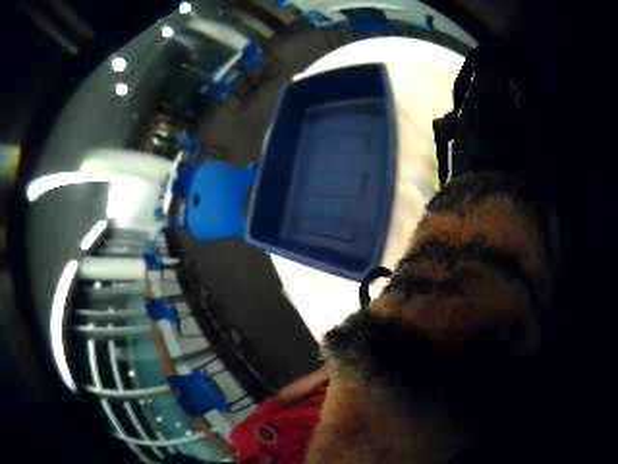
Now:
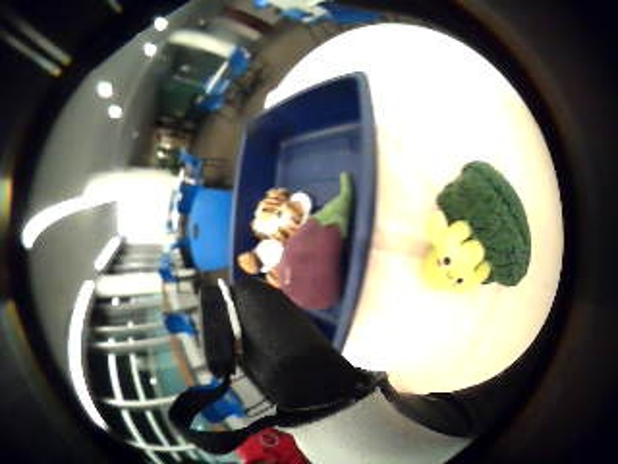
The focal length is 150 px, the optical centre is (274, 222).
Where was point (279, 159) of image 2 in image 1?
[304, 121]
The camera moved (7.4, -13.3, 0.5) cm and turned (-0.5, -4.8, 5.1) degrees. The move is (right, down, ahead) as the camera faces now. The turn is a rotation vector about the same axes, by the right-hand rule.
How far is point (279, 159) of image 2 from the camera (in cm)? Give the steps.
Same point in image 1: (304, 121)
Lens distortion: too large to triangulate
Depth by eye ≈ 33.7 cm
